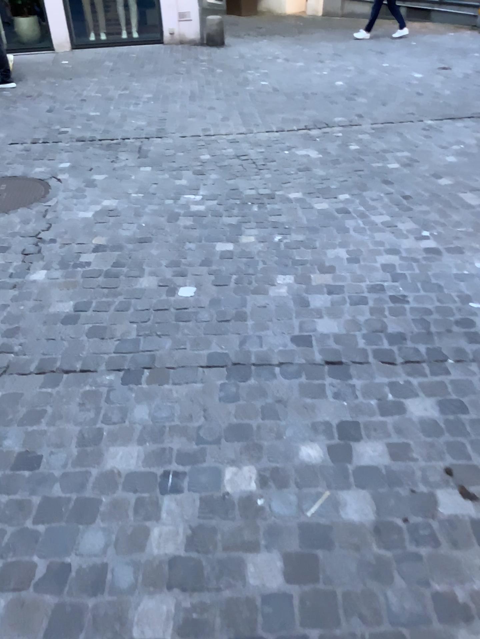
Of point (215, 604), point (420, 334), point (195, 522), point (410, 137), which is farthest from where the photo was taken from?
point (410, 137)

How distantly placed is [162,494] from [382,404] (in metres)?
0.82

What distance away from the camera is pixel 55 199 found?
12.0 feet

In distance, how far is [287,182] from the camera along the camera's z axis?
3.84 meters

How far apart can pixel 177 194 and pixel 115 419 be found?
2.19 m

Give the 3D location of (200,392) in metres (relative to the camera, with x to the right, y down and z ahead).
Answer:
(-0.14, 0.29, 1.94)

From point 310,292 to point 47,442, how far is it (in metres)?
1.35

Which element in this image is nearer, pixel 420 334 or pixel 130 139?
pixel 420 334

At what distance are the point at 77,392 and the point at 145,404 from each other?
0.27m

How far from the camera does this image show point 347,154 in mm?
4344

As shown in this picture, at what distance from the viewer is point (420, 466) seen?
1.61 metres

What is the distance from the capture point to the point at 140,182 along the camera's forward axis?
391 centimetres

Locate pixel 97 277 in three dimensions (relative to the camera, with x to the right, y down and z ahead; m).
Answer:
(-0.73, -0.18, 2.72)

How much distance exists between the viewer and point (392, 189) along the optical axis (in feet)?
12.0

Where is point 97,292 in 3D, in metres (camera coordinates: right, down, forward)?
(-0.69, -0.10, 2.59)

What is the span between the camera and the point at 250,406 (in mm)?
1869

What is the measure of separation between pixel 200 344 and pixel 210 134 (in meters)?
3.34

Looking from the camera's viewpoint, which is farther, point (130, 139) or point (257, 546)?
point (130, 139)

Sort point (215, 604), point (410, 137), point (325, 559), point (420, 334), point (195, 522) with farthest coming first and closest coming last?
point (410, 137)
point (420, 334)
point (195, 522)
point (325, 559)
point (215, 604)

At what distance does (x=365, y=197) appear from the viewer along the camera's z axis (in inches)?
139

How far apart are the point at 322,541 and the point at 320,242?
1.89 meters

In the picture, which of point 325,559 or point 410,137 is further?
point 410,137

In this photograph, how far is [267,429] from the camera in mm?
1775
